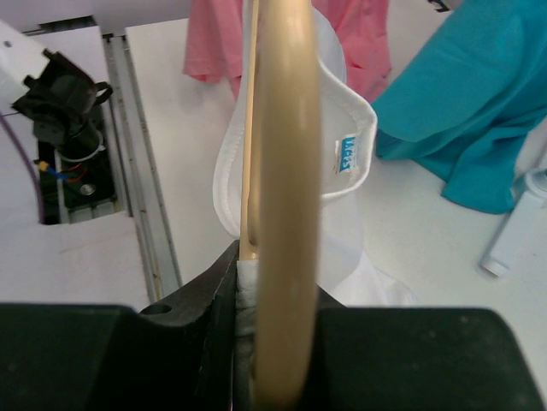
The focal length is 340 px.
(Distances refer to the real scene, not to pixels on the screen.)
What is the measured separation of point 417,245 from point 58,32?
742 millimetres

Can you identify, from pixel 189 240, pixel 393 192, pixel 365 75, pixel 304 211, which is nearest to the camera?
pixel 304 211

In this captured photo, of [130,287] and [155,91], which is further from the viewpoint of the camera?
[155,91]

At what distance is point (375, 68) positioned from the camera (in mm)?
607

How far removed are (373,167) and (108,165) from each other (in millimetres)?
408

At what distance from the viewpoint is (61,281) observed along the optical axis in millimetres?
421

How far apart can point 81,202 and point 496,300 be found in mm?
585

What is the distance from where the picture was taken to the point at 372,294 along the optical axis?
426 millimetres

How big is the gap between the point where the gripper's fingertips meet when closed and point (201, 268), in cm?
30.9

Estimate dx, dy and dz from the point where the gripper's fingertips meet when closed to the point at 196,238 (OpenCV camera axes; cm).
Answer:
(-10.0, 2.2, 30.9)

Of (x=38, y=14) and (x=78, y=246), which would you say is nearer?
(x=78, y=246)

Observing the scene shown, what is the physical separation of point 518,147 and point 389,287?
30.5cm

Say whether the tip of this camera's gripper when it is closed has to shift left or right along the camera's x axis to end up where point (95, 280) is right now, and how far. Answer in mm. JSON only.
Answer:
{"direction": "left", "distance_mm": 221}

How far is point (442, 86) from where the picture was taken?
27.9 cm

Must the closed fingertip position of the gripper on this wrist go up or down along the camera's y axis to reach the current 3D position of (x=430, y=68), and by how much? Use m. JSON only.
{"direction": "up", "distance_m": 0.132}

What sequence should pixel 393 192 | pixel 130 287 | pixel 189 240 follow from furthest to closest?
pixel 393 192 > pixel 189 240 > pixel 130 287

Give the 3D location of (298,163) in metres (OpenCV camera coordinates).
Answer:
(0.004, -0.007, 0.049)

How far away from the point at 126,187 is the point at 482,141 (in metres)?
0.549

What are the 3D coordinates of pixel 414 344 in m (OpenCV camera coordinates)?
(0.014, 0.013, 0.032)

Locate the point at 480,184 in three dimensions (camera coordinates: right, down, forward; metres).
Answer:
(0.309, -0.039, 0.495)

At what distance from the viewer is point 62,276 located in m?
0.424

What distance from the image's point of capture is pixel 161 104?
570 mm

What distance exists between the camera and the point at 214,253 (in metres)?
0.451

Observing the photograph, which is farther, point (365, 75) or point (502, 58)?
point (365, 75)

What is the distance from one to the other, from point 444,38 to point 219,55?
286 millimetres

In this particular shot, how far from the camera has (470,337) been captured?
0.033 meters

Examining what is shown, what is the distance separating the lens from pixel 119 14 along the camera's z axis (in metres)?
0.662
